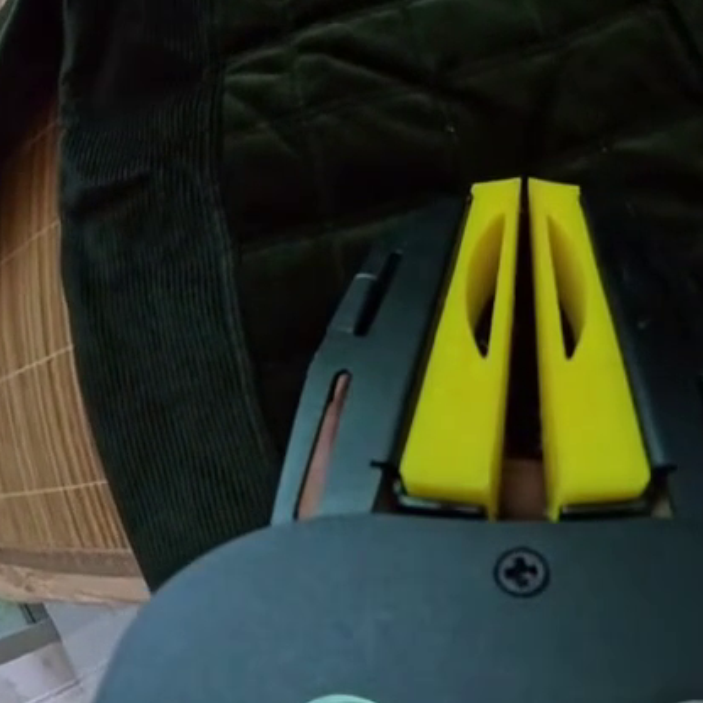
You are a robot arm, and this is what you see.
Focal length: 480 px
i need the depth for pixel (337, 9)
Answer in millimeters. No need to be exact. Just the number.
195
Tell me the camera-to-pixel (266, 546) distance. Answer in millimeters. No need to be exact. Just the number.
64
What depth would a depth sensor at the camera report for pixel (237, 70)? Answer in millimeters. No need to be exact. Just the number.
215
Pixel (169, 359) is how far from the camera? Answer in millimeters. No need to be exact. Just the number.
225
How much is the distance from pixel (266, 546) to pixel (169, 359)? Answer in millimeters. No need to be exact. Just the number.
177
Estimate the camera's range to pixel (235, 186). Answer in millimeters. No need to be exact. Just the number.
212
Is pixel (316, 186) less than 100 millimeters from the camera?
No.
